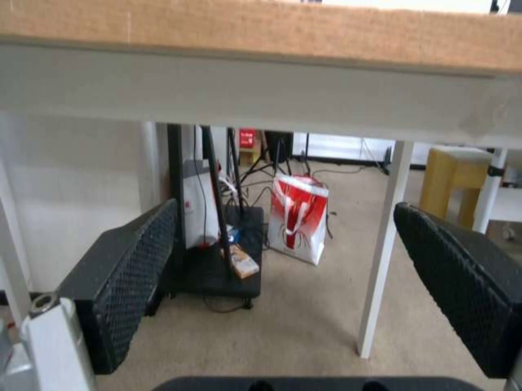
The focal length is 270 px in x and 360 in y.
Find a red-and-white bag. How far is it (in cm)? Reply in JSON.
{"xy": [299, 199], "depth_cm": 132.7}
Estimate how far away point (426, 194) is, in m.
1.820
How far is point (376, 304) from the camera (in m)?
0.860
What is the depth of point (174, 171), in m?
1.003
